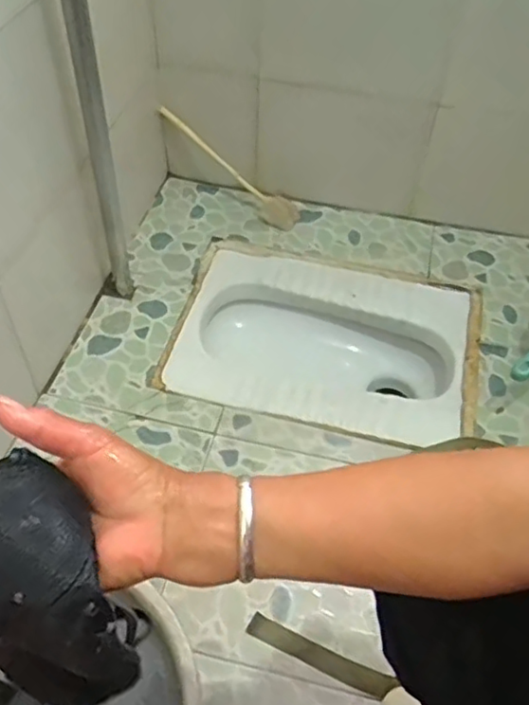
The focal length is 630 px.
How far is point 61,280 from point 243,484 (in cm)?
77.2

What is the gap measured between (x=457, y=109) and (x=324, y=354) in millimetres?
520

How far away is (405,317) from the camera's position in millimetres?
1143

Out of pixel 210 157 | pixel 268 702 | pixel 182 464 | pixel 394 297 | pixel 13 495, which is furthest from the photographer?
pixel 210 157

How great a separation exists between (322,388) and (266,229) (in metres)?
0.41

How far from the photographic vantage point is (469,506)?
1.070ft

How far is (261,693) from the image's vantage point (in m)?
0.73

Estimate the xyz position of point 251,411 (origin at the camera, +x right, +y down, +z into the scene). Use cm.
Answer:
(-2.0, 9.3, 99.8)

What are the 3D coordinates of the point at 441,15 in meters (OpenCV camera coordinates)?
(0.293, -0.558, 1.030)

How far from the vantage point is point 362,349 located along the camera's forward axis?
3.988ft

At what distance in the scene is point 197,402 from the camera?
1.00m

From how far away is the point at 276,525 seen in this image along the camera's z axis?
338mm

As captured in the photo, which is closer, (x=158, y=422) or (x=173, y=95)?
(x=158, y=422)

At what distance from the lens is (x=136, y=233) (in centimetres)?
125.2

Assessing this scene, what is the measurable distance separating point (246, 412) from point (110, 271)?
0.37m

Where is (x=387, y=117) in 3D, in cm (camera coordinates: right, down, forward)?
(25.6, -49.2, 130.3)

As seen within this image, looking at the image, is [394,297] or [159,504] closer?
[159,504]

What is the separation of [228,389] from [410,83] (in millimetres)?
665

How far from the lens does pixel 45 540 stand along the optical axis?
32.3 centimetres

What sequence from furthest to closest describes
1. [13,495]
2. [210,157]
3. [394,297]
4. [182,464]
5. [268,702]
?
[210,157] > [394,297] > [182,464] > [268,702] > [13,495]

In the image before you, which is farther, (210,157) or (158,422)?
(210,157)

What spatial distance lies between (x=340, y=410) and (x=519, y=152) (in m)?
0.65

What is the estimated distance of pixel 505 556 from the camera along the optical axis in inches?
12.88
